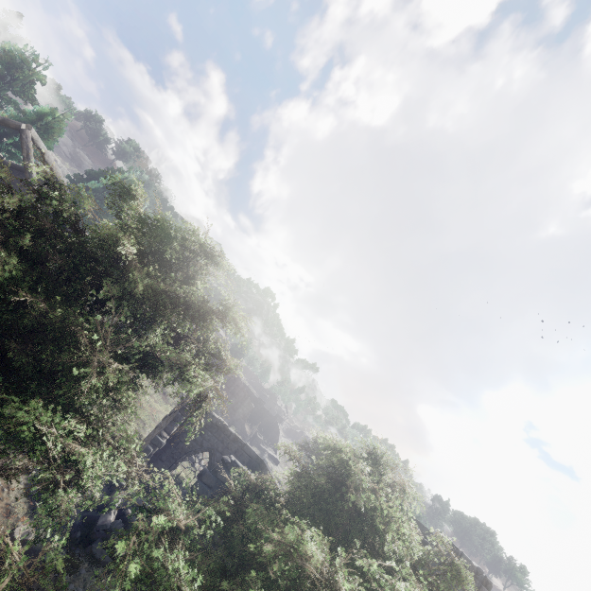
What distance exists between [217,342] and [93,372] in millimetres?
4809

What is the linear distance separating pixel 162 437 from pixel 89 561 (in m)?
5.02

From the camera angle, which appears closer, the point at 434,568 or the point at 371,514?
the point at 371,514

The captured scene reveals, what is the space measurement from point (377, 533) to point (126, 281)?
767cm

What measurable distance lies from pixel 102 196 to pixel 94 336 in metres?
36.4

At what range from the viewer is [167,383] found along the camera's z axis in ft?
22.4

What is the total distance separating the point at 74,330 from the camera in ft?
17.8

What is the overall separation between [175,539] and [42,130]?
1234 inches

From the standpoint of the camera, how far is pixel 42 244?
641 cm

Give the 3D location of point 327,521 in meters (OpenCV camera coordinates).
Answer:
(0.66, 4.75, 6.32)

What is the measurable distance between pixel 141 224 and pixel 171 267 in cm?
127

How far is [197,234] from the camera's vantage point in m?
8.50

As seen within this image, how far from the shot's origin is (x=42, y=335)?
5915 millimetres

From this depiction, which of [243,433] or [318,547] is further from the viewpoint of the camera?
[243,433]

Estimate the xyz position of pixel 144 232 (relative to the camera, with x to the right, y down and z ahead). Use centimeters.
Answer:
(-404, -168, 807)

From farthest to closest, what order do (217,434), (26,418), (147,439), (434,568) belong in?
(217,434)
(147,439)
(434,568)
(26,418)

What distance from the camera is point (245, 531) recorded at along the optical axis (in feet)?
20.7

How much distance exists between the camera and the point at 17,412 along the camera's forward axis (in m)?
4.56

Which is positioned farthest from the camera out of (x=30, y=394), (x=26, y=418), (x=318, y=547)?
(x=30, y=394)

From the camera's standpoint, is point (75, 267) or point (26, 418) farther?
point (75, 267)

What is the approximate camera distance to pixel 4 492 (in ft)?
29.6

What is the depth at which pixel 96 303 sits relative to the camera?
8.72 m

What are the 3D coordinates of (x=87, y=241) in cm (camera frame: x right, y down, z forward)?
(-561, -144, 816)
